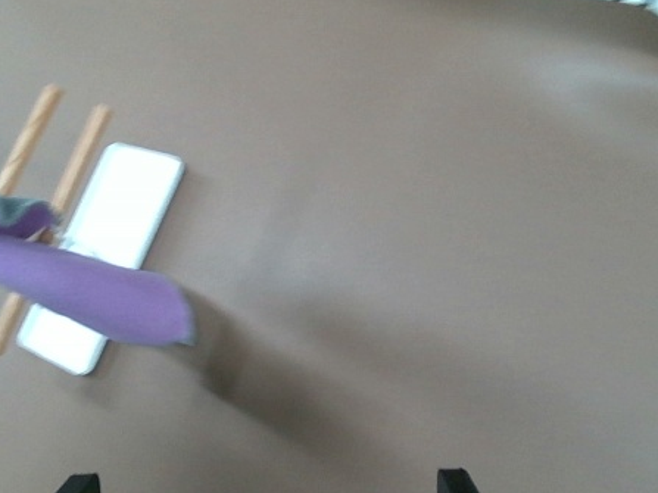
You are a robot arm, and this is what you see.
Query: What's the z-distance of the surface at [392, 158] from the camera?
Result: 51.2 centimetres
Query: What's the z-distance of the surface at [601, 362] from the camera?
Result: 40.4 centimetres
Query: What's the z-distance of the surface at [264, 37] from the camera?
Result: 60.8 centimetres
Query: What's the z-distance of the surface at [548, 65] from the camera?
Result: 49.3 centimetres
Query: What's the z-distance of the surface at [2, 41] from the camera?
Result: 75.8 centimetres
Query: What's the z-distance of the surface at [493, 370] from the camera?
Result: 42.6 centimetres
